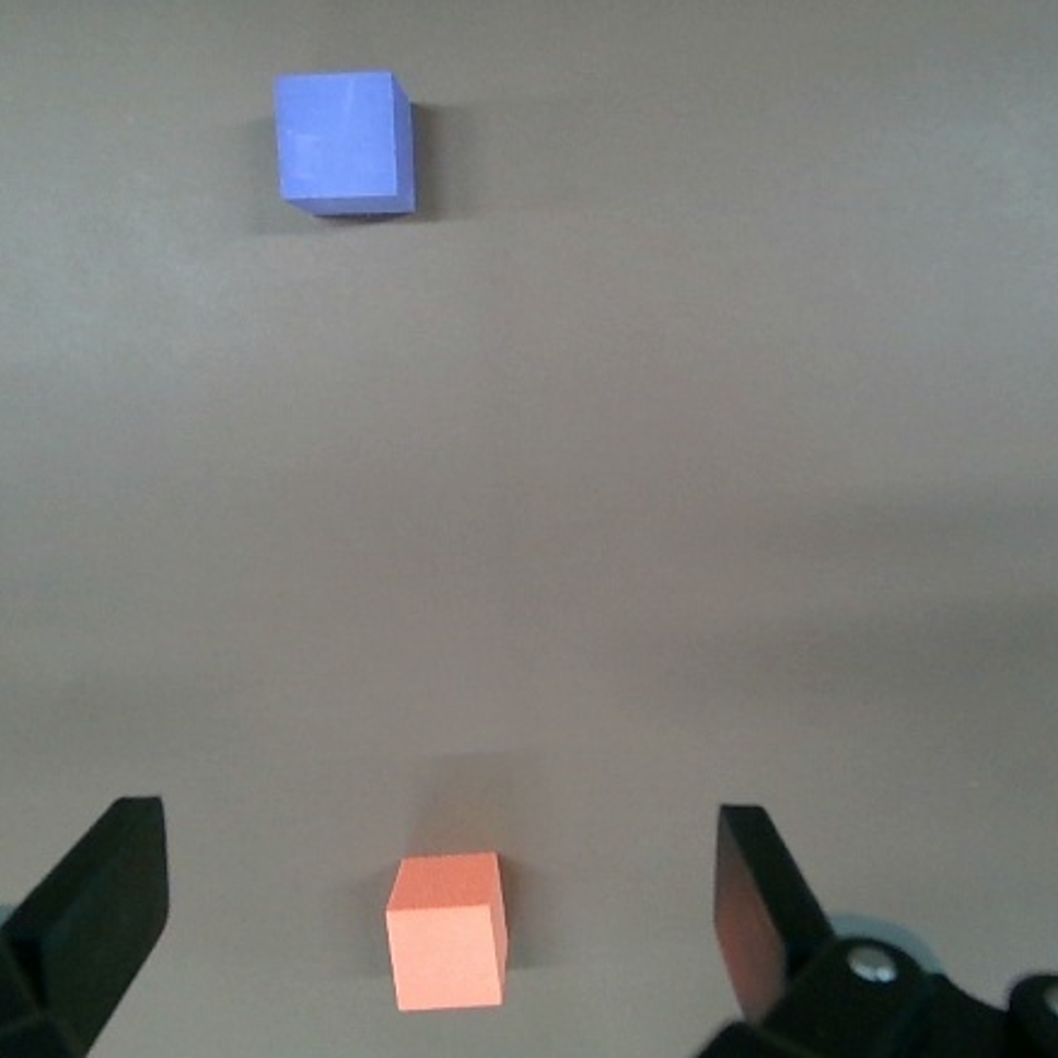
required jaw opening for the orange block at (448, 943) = 7 centimetres.
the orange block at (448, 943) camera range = 52 centimetres.
